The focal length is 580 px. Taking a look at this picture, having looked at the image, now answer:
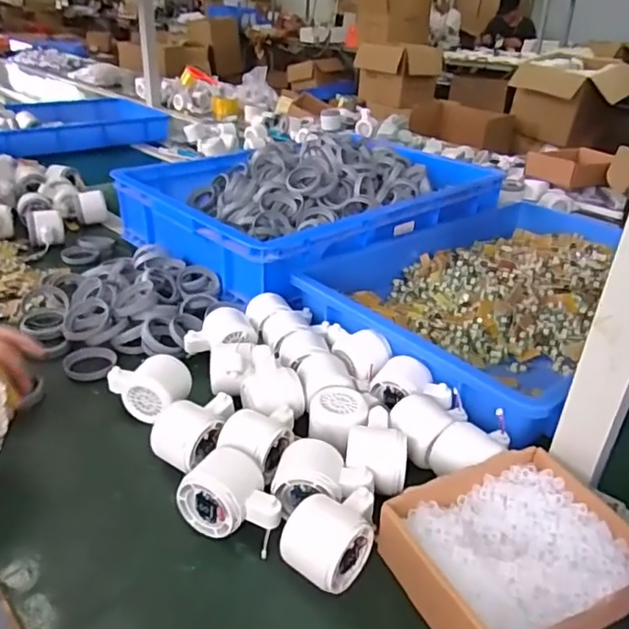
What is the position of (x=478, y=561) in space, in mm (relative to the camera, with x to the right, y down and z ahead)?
(123, 184, 431)

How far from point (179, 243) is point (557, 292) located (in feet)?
1.925

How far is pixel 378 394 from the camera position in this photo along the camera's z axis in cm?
61.5

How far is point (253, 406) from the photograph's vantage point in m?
0.575

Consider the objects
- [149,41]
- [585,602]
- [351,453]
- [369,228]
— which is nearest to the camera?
[585,602]

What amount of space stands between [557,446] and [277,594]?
269 mm

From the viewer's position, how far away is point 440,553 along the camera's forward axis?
43.1 centimetres

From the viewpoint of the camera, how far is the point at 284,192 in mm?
934

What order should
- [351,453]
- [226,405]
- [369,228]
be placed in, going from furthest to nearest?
[369,228], [226,405], [351,453]

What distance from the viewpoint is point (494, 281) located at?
2.687 ft

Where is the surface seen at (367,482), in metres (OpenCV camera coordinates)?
(0.045, 0.141, 0.483)

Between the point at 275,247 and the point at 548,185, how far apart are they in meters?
0.807

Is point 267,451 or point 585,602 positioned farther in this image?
point 267,451

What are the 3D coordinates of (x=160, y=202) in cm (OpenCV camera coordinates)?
(-24.4, -17.7, 91.3)

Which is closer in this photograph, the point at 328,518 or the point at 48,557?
the point at 328,518

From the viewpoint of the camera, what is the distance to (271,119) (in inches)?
72.01

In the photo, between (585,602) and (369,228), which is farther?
(369,228)

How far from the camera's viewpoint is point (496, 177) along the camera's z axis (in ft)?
3.589

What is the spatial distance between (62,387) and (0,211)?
1.643 ft

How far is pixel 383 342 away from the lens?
66.5 cm

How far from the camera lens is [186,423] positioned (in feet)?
1.714

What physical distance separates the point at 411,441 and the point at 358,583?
5.64 inches
